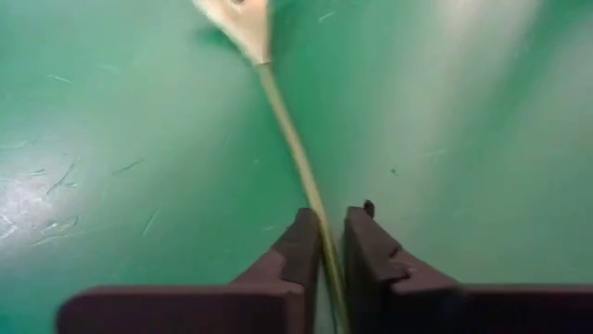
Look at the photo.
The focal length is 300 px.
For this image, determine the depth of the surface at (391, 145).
12.1 centimeters
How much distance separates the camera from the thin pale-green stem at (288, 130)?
12.8 centimeters
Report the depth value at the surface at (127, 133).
13.1 centimeters
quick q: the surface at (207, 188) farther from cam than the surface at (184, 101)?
no
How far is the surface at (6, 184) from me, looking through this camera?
11.9 centimeters
